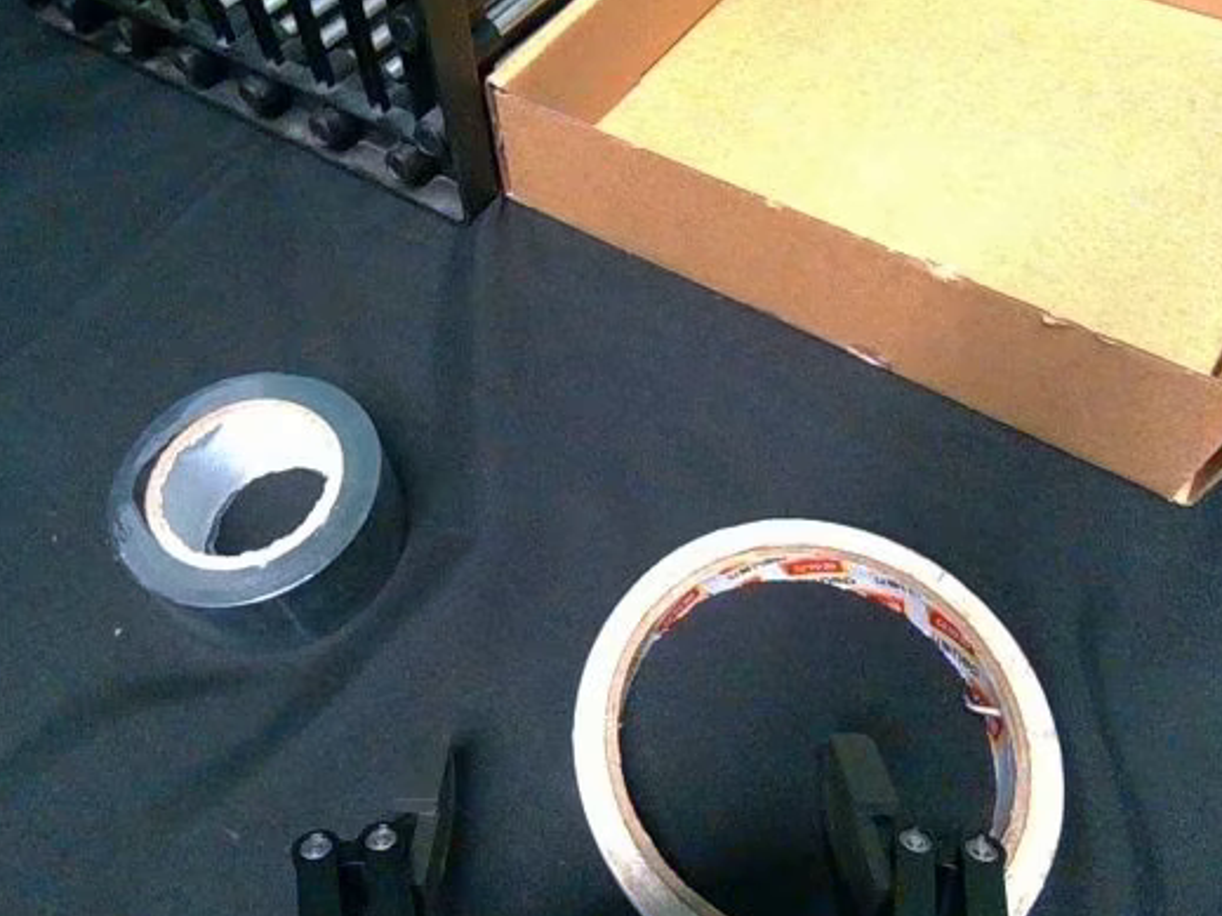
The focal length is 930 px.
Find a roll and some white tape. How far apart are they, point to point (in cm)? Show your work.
Roll: pixel (238, 434), depth ≈ 21.3 cm
White tape: pixel (846, 559), depth ≈ 19.6 cm
Offset in the image plane ≈ 13.8 cm
Depth offset = 21.3 - 19.6 = 1.7 cm
Straight-line distance = √(offset in the image plane² + depth offset²) = √(13.8² + 1.7²) = 13.9 cm
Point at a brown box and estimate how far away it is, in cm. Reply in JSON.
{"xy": [1018, 151], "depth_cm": 27.3}
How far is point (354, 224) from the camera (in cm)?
27.1
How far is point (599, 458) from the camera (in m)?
0.222
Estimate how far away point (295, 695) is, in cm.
19.5
